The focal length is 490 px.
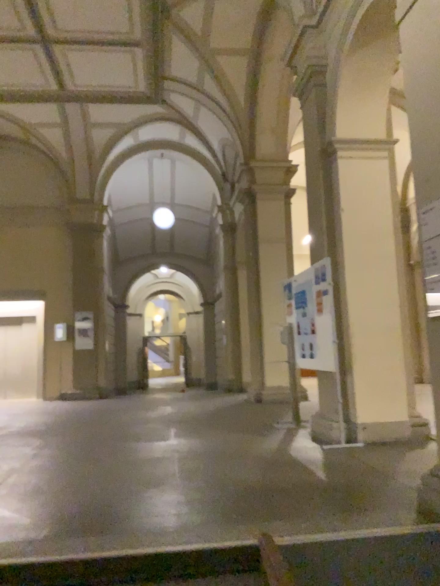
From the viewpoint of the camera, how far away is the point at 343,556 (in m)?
2.35

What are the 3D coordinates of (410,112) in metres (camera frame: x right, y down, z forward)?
(1.19, -1.09, 3.05)

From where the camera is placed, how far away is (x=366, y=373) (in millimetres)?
4930

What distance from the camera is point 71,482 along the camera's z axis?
3.79 m

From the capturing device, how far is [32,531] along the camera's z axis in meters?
2.86

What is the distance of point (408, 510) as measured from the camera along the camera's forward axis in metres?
2.89

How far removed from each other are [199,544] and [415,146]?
265cm

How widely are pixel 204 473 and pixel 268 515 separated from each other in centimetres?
112

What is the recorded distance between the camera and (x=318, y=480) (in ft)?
11.8

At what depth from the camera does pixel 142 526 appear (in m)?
2.83

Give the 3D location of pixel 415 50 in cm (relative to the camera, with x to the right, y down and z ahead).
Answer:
(118, -143, 296)

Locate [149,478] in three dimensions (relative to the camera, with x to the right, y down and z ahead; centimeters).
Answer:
(-55, 151, 385)

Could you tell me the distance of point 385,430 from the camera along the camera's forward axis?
488 cm

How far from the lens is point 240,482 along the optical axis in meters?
3.62
